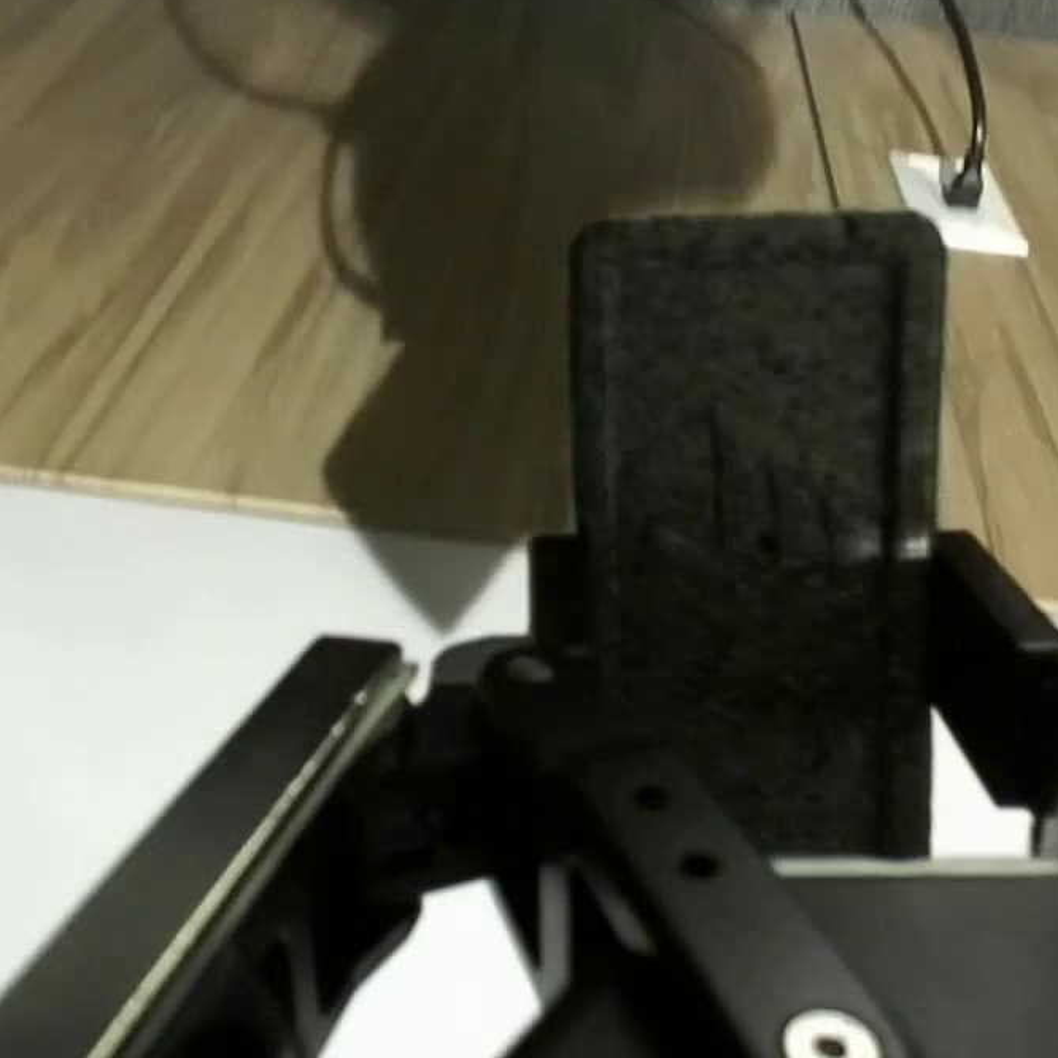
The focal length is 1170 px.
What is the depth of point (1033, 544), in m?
0.57
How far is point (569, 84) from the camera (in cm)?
99.5
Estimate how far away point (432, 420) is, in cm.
61.4
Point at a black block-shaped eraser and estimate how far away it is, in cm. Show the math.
Location: (760, 375)
Edge pixels: (576, 528), (930, 533)
Apparent size = √((930 − 576)² + (533 − 528)²) = 354 px
Physical size ≈ 5.0 cm
Depth = focal length × physical size ÷ apparent size = 1170 × 5.0 ÷ 354 = 16.5 cm
